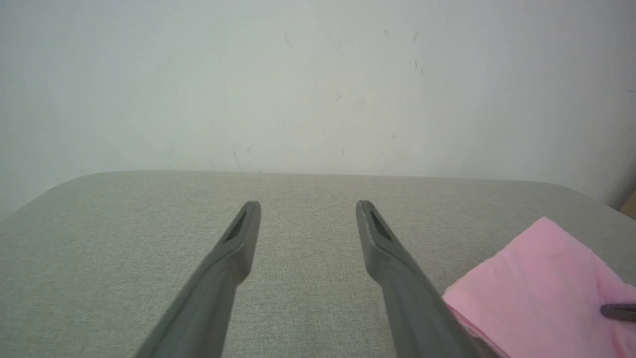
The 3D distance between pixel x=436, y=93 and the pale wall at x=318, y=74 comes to 28 cm.
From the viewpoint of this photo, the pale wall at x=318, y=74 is 51 cm away.
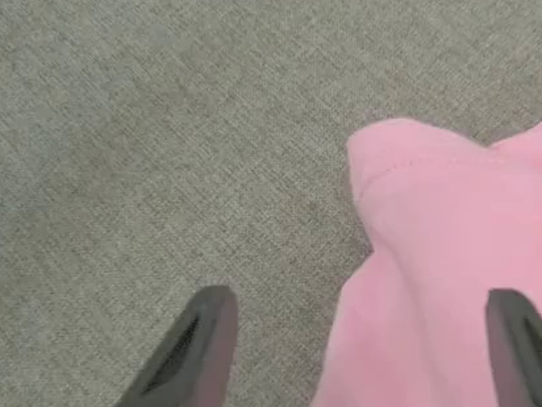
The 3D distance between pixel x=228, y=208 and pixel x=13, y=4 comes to 10 cm.
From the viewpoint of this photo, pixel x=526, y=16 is 20 cm away.
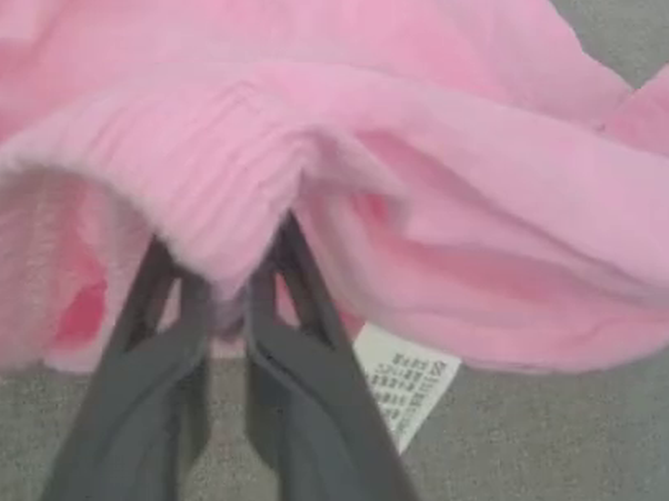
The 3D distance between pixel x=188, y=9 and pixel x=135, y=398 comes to 18 cm.
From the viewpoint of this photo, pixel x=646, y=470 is 35 cm away.
